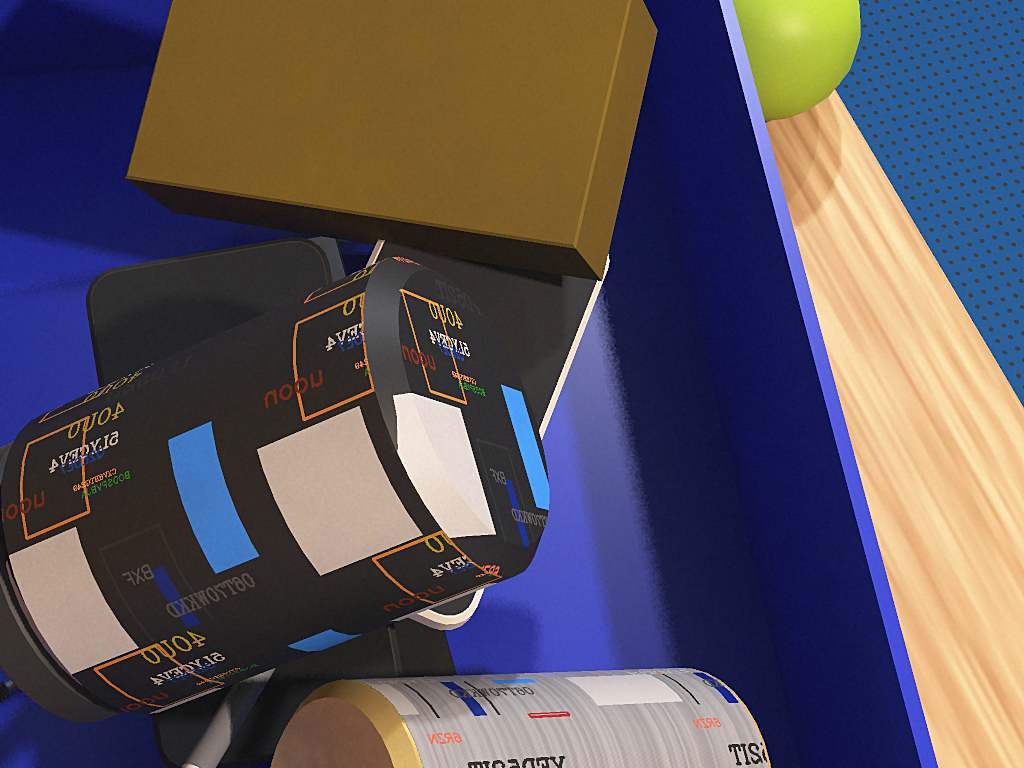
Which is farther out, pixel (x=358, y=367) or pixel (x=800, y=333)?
pixel (x=800, y=333)
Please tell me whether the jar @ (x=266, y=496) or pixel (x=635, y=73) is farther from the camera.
pixel (x=635, y=73)
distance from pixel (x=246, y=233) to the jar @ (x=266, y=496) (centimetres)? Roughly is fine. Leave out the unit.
29
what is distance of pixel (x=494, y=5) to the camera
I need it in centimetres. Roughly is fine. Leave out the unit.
62
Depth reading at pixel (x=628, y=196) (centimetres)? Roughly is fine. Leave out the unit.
79
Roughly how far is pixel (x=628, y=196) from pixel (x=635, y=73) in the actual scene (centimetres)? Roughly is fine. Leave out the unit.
16
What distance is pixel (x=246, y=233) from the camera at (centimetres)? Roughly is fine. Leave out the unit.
77
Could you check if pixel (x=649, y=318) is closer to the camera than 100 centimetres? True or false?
True.
